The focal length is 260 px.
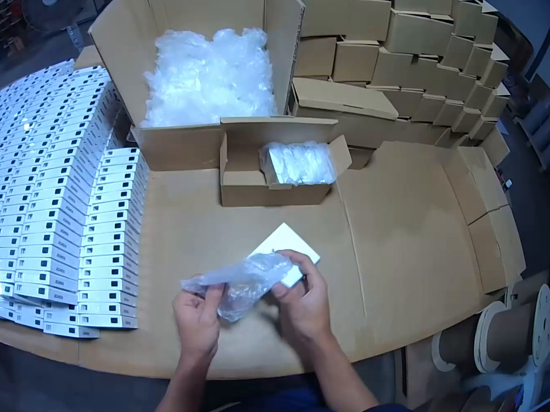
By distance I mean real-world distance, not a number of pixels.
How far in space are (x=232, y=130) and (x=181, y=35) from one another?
0.316m

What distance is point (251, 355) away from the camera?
0.404 metres

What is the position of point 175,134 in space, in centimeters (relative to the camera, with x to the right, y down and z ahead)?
(-22.6, -16.8, 54.4)

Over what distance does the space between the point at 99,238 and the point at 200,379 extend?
0.997 ft

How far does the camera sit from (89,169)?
410 millimetres

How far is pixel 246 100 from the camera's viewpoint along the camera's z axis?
0.525 metres

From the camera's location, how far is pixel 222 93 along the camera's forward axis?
52.3cm

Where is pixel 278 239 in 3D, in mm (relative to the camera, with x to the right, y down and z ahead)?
(7, 53, 403)

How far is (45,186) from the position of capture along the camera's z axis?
31.5cm

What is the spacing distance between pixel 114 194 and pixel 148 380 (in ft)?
1.257

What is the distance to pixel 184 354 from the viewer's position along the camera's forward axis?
0.292m

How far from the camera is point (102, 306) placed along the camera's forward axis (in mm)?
327

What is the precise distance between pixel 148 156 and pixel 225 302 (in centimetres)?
41.2

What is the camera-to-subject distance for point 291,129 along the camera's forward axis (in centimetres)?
49.4

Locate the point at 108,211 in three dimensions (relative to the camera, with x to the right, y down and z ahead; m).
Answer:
(-0.308, 0.011, 0.406)

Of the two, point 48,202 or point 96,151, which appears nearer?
point 48,202

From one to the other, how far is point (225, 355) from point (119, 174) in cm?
40.8

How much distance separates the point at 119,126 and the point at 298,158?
0.433m

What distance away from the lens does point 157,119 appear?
47.1 cm

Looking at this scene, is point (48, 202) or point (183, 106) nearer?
point (48, 202)
